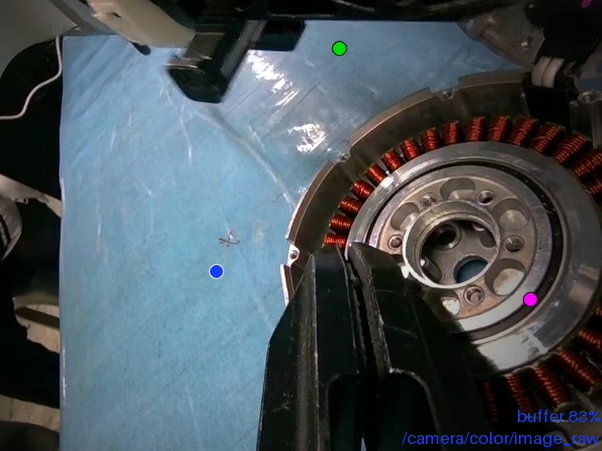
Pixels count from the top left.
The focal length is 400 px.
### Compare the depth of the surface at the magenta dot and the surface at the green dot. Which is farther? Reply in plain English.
Between the surface at the magenta dot and the surface at the green dot, the greater distance from the camera belongs to the surface at the green dot.

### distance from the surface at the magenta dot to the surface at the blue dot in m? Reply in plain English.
The surface at the magenta dot and the surface at the blue dot are 0.124 metres apart.

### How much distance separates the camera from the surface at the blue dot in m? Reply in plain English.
The image puts the surface at the blue dot at a depth of 0.175 metres.

